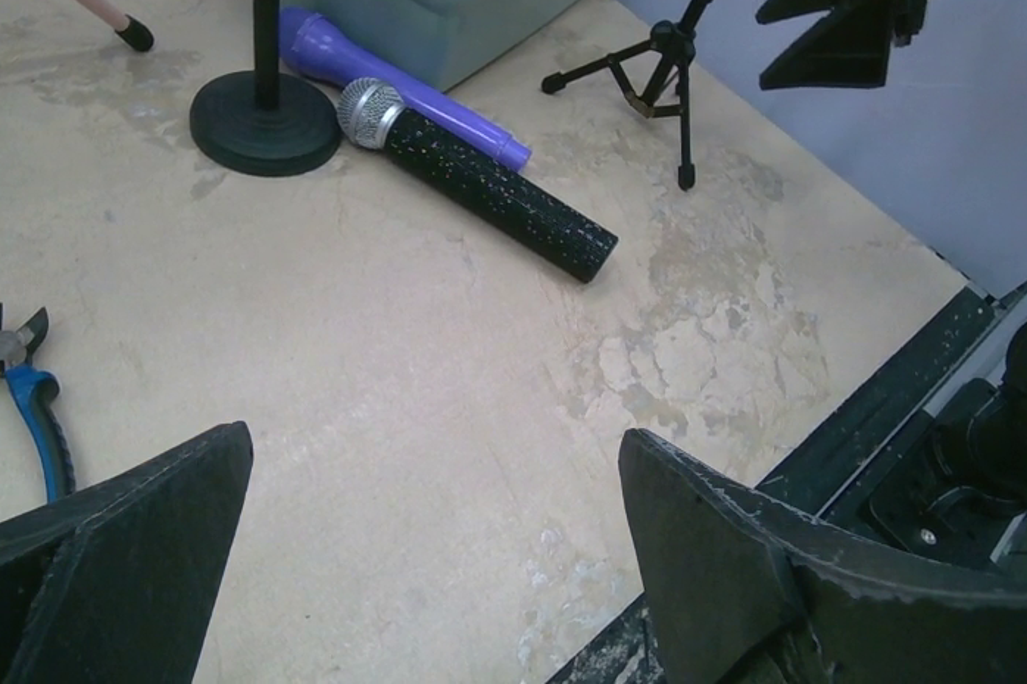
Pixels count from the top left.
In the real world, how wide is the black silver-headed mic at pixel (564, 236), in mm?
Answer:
Approximately 39 millimetres.
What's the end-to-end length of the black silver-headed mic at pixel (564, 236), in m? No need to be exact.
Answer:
Approximately 0.23 metres.
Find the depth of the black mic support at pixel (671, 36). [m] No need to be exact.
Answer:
Approximately 0.54 metres.
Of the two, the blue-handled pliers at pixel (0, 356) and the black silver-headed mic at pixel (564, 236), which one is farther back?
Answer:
The black silver-headed mic.
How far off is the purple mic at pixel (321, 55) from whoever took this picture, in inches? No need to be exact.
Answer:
Approximately 20 inches.
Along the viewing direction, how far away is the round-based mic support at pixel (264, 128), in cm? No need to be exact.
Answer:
Approximately 46 centimetres.
